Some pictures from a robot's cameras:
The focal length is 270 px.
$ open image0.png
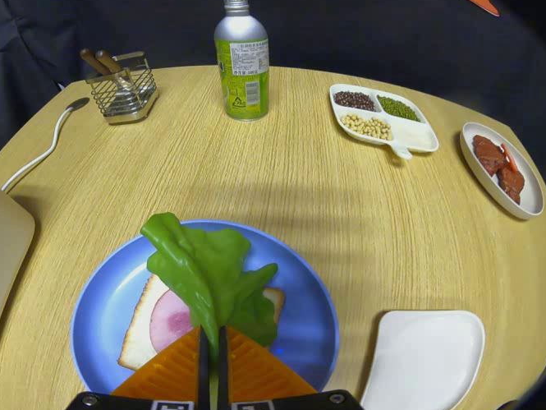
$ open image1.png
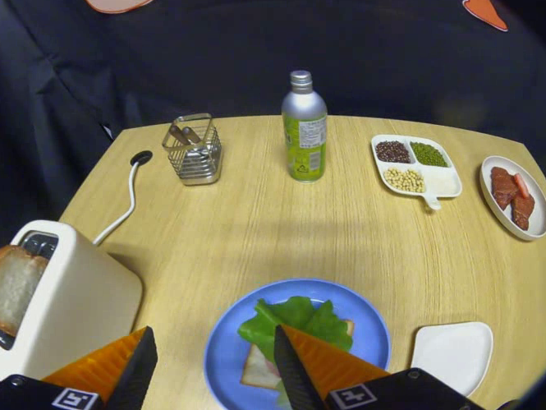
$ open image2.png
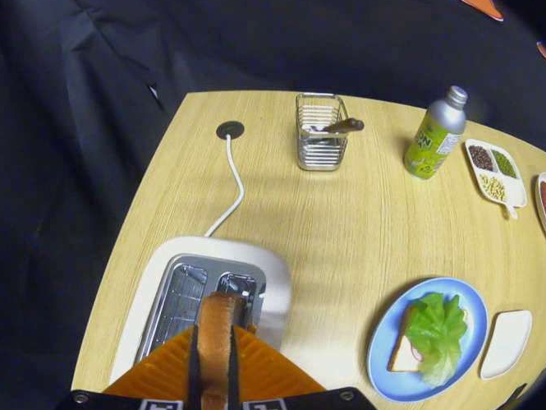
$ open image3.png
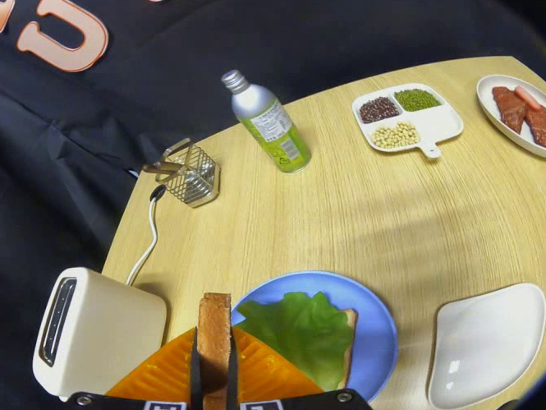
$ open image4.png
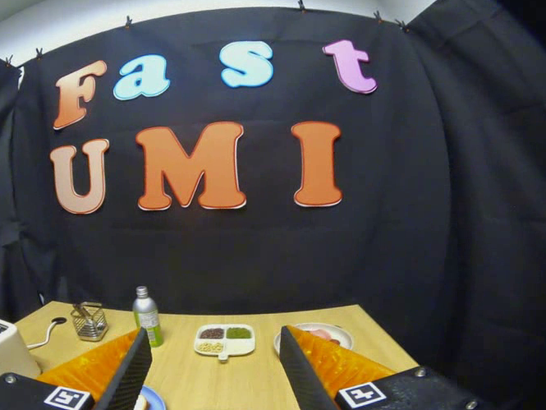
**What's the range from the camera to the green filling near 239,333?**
Depth: 65.7 centimeters.

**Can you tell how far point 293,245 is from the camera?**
Its depth is about 86.8 centimeters.

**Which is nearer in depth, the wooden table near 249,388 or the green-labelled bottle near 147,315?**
The wooden table is nearer.

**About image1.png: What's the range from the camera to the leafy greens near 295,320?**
The leafy greens near 295,320 sits about 26.6 centimeters away.

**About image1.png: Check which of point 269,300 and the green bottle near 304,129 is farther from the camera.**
Looks like the green bottle near 304,129.

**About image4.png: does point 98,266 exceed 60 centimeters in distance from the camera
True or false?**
true

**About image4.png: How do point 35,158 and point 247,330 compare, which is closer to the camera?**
Point 247,330, it seems.

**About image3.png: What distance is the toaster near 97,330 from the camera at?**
Maybe 23.9 centimeters.

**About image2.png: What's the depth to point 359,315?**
32.3 centimeters.

